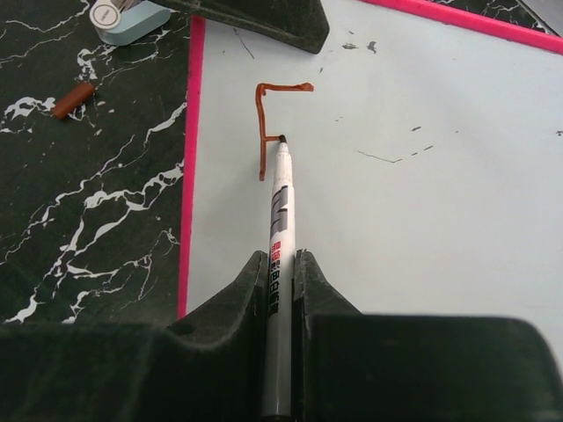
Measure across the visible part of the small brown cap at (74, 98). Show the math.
Actual span ≈ 4.3 cm
Edge pixels: (54, 115), (91, 84)
Span in the image = √((91 - 54)² + (115 - 84)²) = 48 px
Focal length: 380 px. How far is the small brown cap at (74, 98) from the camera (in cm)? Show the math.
Distance = focal length × actual span / span in the image = 380 × 4.3 / 48 = 34.0 cm
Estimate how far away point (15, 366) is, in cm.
3.1
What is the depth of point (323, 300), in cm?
9.2
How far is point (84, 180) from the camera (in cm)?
34.4
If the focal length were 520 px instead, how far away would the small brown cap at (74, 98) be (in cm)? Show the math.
Distance = focal length × actual span / span in the image = 520 × 4.3 / 48 = 46.6 cm
